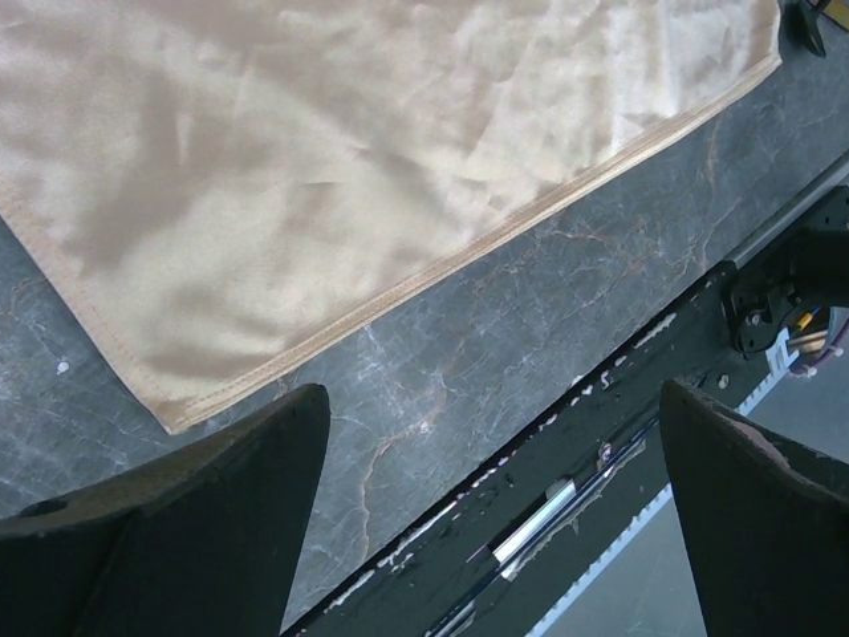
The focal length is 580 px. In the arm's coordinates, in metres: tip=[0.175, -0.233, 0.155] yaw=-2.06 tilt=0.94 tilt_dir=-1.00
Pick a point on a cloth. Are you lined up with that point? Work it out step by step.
Cloth: pixel (248, 162)
Where the gripper would land, going straight down: (320, 334)
Offset right in the image ≈ -0.030 m
Offset up in the image ≈ 0.077 m
Image right, in the arm's axes = (cos(yaw), sin(yaw)) = (cos(-2.06), sin(-2.06)) = (-0.470, -0.883)
Image up, in the arm's axes = (-sin(yaw), cos(yaw)) = (0.883, -0.470)
Move = offset right × image right + offset up × image up = -0.030 × (-0.470, -0.883) + 0.077 × (0.883, -0.470) = (0.082, -0.010) m
Goal = tip + move = (0.175, -0.233) + (0.082, -0.010) = (0.257, -0.243) m
Length of the move = √(0.082² + (-0.010)²) = 0.083 m
Lined up (within 0.02 m)? 0.083 ≥ 0.02, so no
